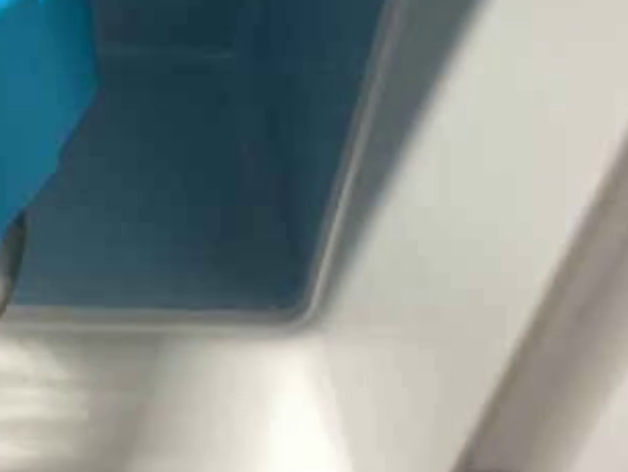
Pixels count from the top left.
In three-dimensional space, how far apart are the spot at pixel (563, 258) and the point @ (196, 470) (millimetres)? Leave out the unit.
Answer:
113
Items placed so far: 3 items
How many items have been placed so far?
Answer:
3 items
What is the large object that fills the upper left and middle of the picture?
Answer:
It is an open, dark blue container with a pale rim.
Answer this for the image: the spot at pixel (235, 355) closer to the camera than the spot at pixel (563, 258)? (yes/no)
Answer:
No.
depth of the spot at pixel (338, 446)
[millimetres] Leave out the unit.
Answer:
220
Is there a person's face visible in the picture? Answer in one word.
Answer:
No
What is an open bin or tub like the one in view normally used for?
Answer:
Holding or storing things
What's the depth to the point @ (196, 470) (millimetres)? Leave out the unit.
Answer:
212
